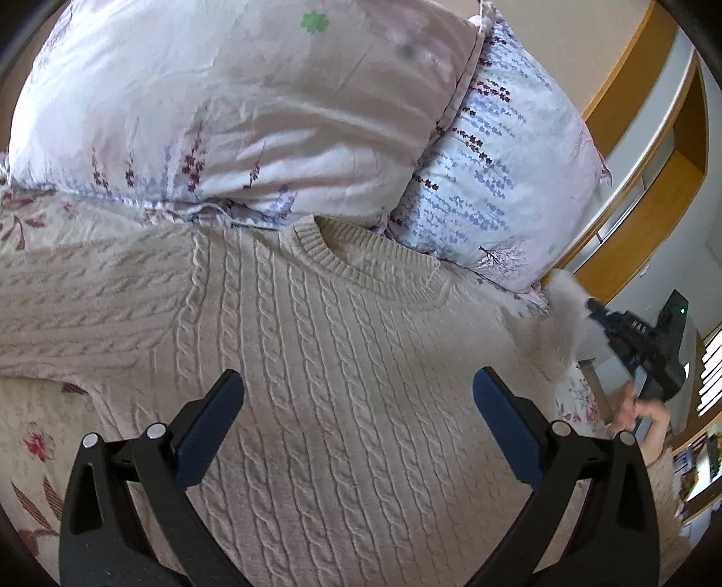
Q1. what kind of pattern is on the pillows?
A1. they have a floral print with little sprigs and flowers on a pale background.

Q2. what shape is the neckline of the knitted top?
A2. it's a round crew neck.

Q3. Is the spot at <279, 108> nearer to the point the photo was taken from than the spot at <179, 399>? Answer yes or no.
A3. No.

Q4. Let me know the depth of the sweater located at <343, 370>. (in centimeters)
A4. 20.8

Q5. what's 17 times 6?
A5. it's 102

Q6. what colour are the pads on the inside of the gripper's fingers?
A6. dark blue

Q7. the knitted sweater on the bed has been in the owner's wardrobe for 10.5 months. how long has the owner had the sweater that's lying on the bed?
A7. the owner has had it for 10.5 months.

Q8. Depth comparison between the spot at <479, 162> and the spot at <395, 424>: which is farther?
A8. spot at <479, 162>

